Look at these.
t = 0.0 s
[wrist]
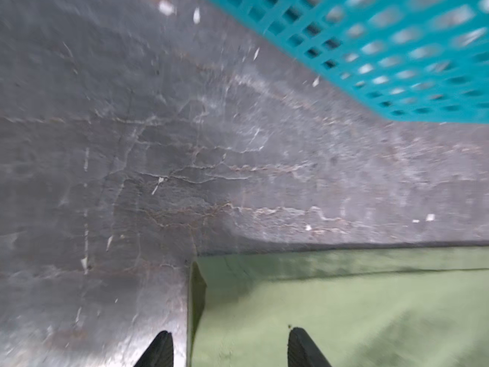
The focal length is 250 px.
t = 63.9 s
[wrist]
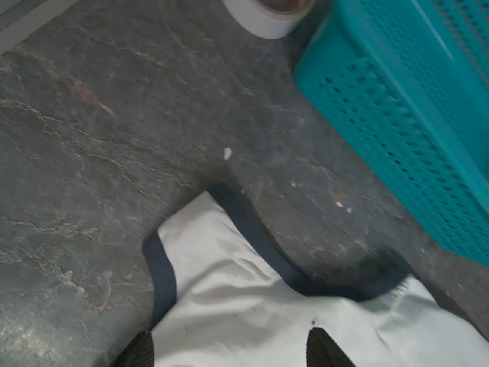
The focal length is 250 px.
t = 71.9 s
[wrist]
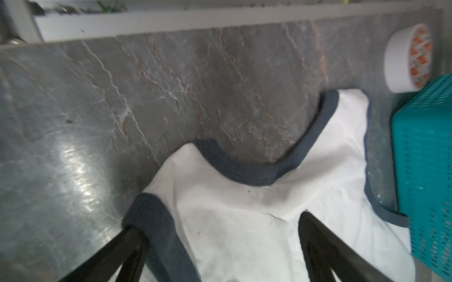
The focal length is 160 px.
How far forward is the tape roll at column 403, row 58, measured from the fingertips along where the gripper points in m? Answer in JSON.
{"answer_m": 0.185}
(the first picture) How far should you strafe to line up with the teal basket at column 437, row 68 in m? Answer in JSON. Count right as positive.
{"right_m": 0.090}
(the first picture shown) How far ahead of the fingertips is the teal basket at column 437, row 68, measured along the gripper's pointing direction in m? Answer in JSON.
{"answer_m": 0.059}
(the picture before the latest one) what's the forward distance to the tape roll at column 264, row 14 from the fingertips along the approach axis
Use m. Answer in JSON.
{"answer_m": 0.205}
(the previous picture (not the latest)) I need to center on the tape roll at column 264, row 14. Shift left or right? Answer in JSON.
{"answer": "right"}
